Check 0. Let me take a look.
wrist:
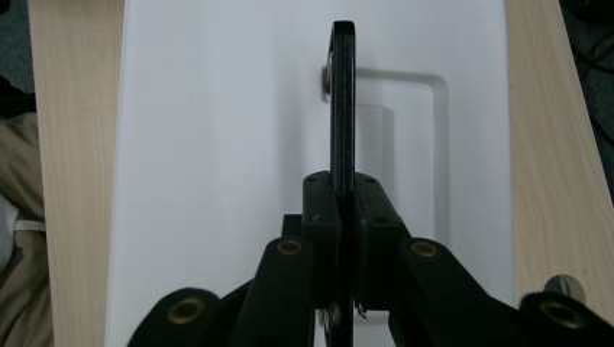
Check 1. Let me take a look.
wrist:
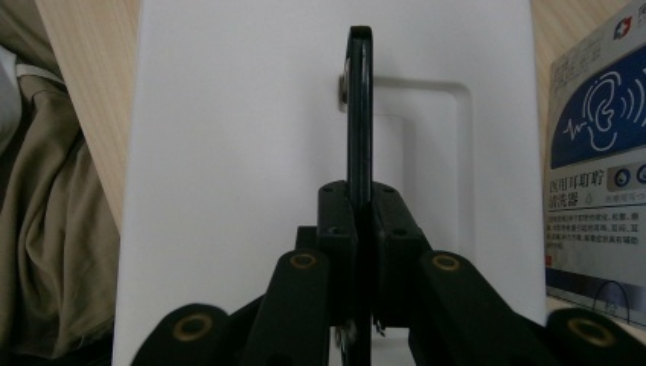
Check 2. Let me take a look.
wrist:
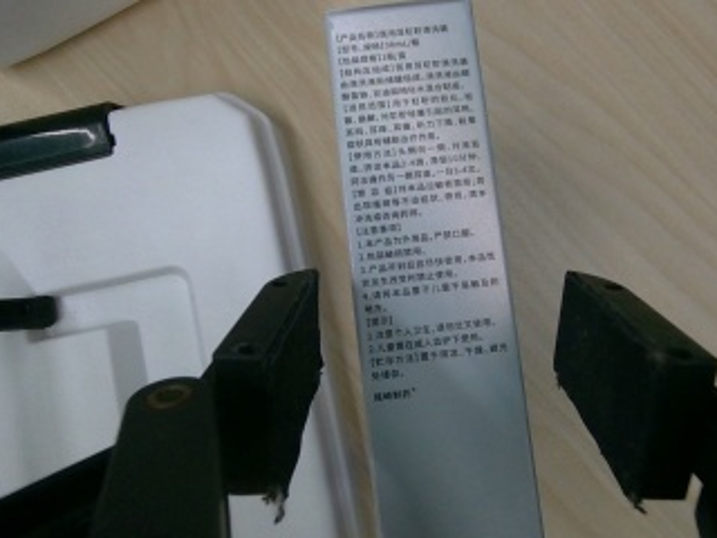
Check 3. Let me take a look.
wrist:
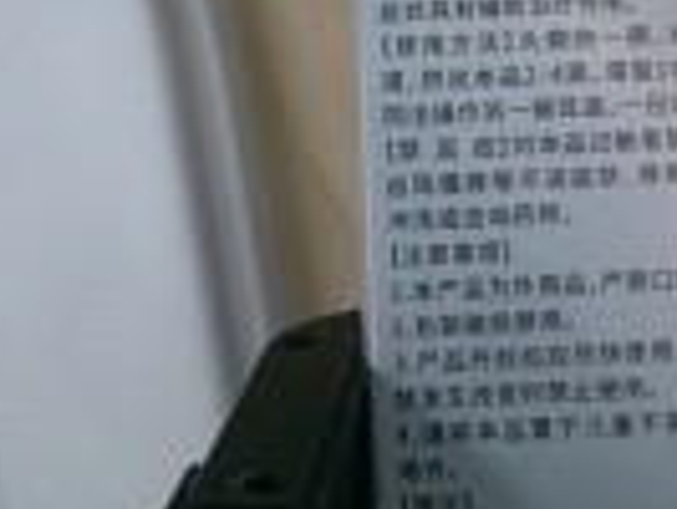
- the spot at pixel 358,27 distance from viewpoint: 0.08 metres
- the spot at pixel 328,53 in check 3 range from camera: 0.18 metres
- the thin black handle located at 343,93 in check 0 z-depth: 0.09 metres
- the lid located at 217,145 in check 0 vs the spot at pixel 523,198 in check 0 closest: the lid located at 217,145 in check 0
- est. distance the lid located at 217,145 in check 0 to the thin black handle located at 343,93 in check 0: 0.08 metres
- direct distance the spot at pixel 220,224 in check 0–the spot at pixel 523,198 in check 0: 0.34 metres
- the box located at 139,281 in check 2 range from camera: 0.18 metres
